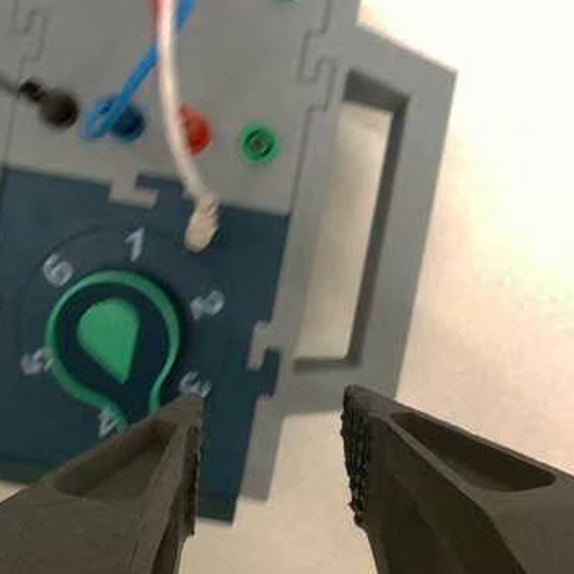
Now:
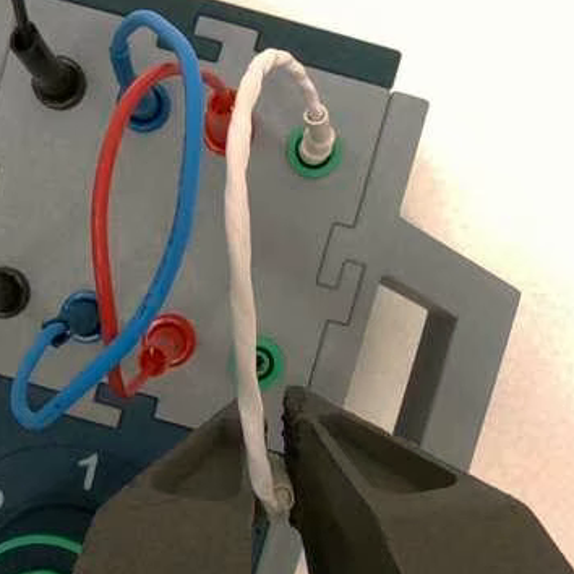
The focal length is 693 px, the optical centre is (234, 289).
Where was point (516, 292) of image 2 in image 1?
[453, 71]
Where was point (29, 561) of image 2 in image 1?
[102, 294]
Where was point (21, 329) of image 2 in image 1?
[75, 137]
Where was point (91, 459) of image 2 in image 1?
[137, 234]
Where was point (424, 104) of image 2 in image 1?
out of view
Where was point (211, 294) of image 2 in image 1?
[218, 96]
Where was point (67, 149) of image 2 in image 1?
out of view
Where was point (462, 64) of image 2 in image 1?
out of view
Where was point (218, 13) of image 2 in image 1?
out of view
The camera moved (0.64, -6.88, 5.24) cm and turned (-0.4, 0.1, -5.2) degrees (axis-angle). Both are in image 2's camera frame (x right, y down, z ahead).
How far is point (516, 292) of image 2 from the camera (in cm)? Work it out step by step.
In image 1: (453, 71)
Lens distortion: small
Corrected for the turn = (453, 71) rotated by (0.4, -0.1, 5.2) degrees = (471, 87)
Parallax in y = 87 - 292 = -205 px
Pixels from centre = 87 - 289 = -202 px
Depth = (focal length · move down - pixels from centre · move ahead) / parallax = (693 · (-6.88) - (-202) · 5.24) / (-205) = (-4767.84 - (-1058.48)) / (-205) = -3709.36 / (-205) = 18.1 cm
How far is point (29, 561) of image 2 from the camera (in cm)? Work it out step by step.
In image 1: (102, 294)
Lens distortion: small
Corrected for the turn = (102, 294) rotated by (0.4, -0.1, 5.2) degrees = (101, 277)
Parallax in y = 277 - 561 = -284 px
Pixels from centre = 277 - 289 = -12 px
Depth = (focal length · move down - pixels from centre · move ahead) / parallax = (693 · (-6.88) - (-12) · 5.24) / (-284) = (-4767.84 - (-62.88)) / (-284) = -4704.96 / (-284) = 16.6 cm
